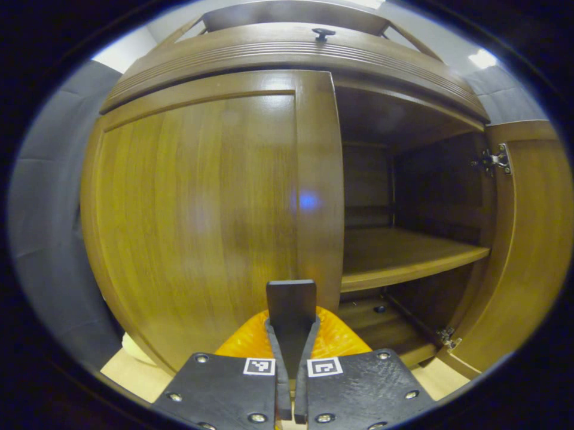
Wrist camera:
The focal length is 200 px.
| the point at <300, 118>-the point at <375, 168> closer to camera | point at <300, 118> |
| the point at <364, 292> z distance from camera (millimeters) | 579 |
| distance from camera to the point at <406, 169> (millimeters) | 453 |
| the point at <350, 159> depth (from camera) (millimeters) | 517 |
